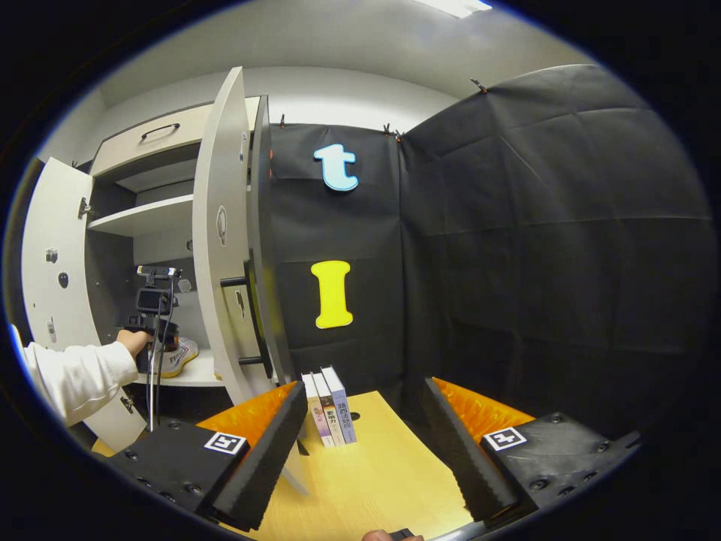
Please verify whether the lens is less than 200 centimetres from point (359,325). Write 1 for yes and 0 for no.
1
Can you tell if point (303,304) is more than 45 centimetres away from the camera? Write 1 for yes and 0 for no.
1
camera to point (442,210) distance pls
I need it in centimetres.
94
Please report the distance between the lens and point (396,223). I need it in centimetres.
120
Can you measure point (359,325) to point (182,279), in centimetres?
80
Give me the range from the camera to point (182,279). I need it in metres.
0.63
